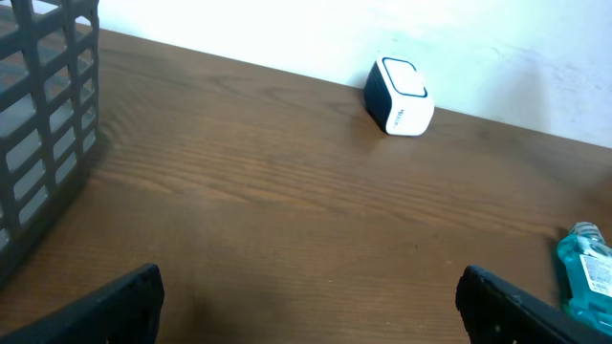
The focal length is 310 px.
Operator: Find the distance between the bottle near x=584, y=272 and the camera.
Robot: Roughly 324 millimetres.
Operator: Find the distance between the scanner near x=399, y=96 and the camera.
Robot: Roughly 472 millimetres.
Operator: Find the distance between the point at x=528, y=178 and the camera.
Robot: Roughly 535 millimetres.
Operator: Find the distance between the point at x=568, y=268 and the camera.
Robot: Roughly 351 millimetres.
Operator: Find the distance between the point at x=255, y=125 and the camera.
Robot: Roughly 415 millimetres.
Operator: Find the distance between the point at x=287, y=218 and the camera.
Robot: Roughly 310 millimetres.
